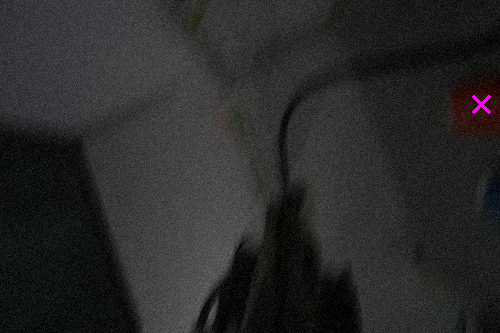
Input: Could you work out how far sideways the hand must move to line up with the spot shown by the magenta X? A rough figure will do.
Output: 23 cm right
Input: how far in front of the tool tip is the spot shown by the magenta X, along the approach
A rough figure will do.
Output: roughly 17 cm
